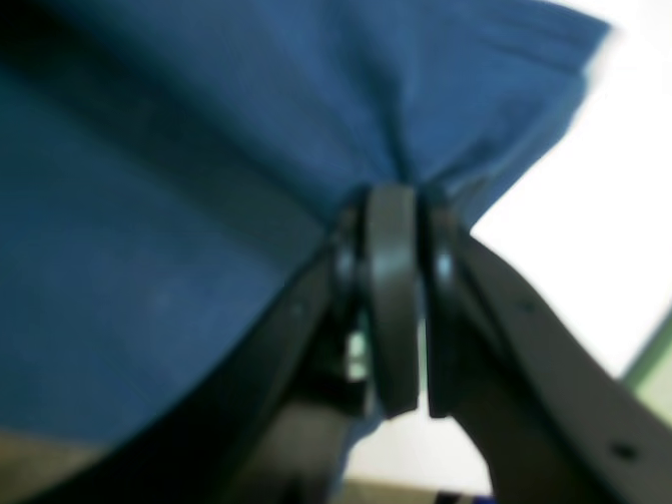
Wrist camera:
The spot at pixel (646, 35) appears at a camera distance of 23.0 centimetres.
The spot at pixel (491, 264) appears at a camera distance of 8.7 centimetres.
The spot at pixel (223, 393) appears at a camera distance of 6.8 centimetres.
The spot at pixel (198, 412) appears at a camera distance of 6.6 centimetres.
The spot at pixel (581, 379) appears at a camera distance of 6.3 centimetres.
